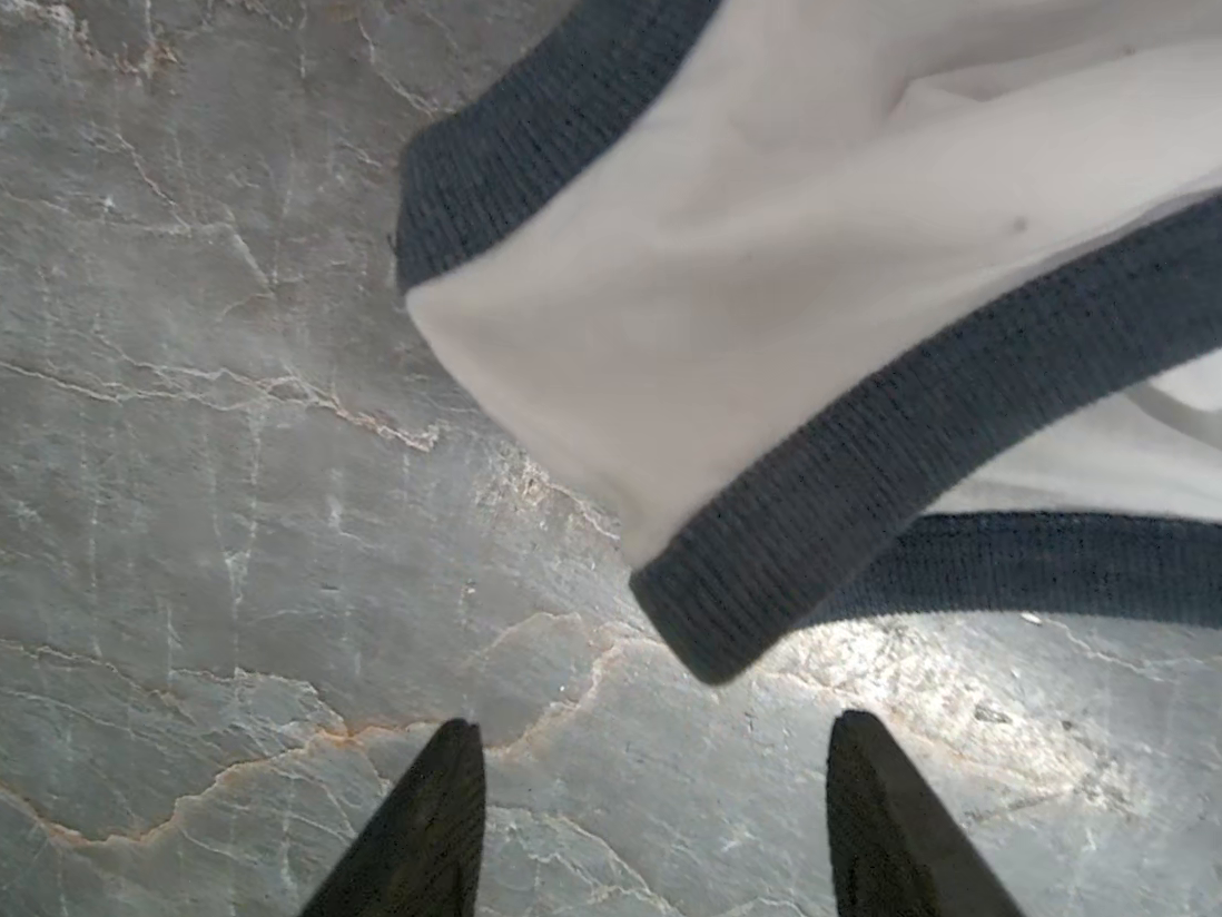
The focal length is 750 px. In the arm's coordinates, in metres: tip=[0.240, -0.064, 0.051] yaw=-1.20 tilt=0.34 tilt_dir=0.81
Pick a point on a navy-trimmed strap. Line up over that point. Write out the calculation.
Navy-trimmed strap: at (504, 153)
Where the gripper would land: (678, 667)
Gap right in the image ~ -0.030 m
Gap up in the image ~ 0.077 m
Image right, in the arm's axes = (cos(yaw), sin(yaw)) = (cos(-1.20), sin(-1.20)) = (0.362, -0.932)
Image up, in the arm's axes = (-sin(yaw), cos(yaw)) = (0.932, 0.362)
Move = gap right * image right + gap up * image up = -0.030 * (0.362, -0.932) + 0.077 * (0.932, 0.362) = (0.061, 0.056) m
Goal = tip + move = (0.240, -0.064) + (0.061, 0.056) = (0.301, -0.008) m
Distance to move = sqrt(0.061**2 + 0.056**2) = 0.083 m
Lined up before moving (within 0.02 m)? 0.083 >= 0.02, so no
